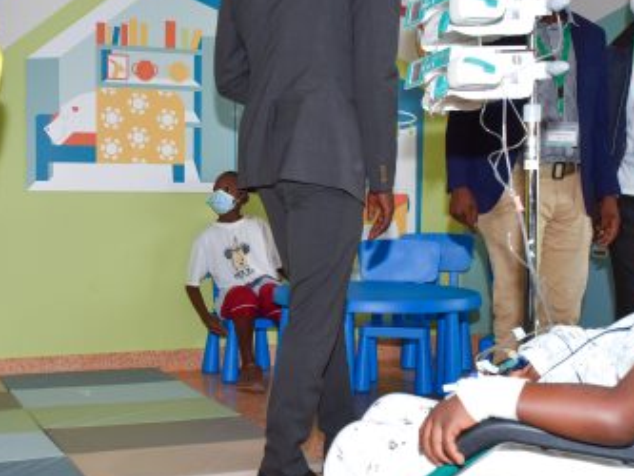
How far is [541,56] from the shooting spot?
2136mm

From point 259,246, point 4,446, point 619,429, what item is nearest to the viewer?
point 619,429

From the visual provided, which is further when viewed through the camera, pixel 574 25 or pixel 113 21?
pixel 113 21

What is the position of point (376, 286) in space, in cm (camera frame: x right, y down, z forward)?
(24, 20, 432)

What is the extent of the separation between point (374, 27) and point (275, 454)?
1139mm

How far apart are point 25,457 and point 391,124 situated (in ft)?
4.92

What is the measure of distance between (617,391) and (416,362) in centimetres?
345

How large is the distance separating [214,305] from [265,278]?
36 cm

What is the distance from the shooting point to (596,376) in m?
1.39

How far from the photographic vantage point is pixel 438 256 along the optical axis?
4584mm

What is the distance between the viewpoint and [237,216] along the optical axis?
15.0 feet

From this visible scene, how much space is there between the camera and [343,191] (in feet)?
8.60

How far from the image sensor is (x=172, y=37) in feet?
15.2

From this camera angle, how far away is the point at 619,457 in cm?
116

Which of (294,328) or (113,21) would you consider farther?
(113,21)

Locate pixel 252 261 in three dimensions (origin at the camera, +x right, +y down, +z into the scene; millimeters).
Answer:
(-286, 105, 4479)

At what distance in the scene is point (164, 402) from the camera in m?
3.91

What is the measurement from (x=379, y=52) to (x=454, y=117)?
1.20m

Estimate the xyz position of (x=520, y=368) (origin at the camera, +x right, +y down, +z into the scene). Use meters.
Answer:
(0.29, 0.19, 1.53)

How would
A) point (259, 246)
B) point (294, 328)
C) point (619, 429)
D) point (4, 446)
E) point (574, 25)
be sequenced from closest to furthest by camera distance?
point (619, 429) → point (294, 328) → point (4, 446) → point (574, 25) → point (259, 246)

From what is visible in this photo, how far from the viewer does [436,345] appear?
467cm

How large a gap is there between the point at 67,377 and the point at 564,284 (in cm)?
207

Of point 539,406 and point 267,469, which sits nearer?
point 539,406
